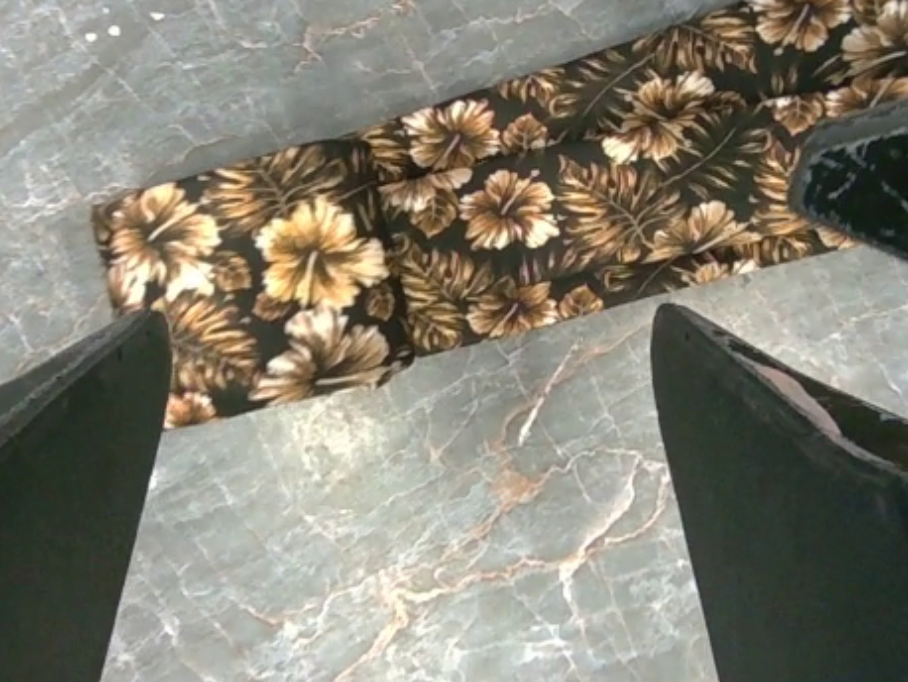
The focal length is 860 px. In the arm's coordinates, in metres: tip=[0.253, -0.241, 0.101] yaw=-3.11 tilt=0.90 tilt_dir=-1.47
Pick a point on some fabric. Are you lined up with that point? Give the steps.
Fabric: pixel (575, 191)
Where the gripper would land if lowered straight down: (438, 295)
Error right in the picture ≈ 0.037 m
Error up in the picture ≈ 0.028 m
Picture right, in the arm's axes = (cos(yaw), sin(yaw)) = (cos(-3.11), sin(-3.11)) = (-1.000, -0.032)
Picture up, in the arm's axes = (-sin(yaw), cos(yaw)) = (0.032, -1.000)
Move = error right × picture right + error up × picture up = 0.037 × (-1.000, -0.032) + 0.028 × (0.032, -1.000) = (-0.036, -0.029) m
New position = tip + move = (0.253, -0.241) + (-0.036, -0.029) = (0.217, -0.270) m
Length of the move = √((-0.036)² + (-0.029)²) = 0.046 m
Lined up (within 0.02 m)? 0.046 ≥ 0.02, so no
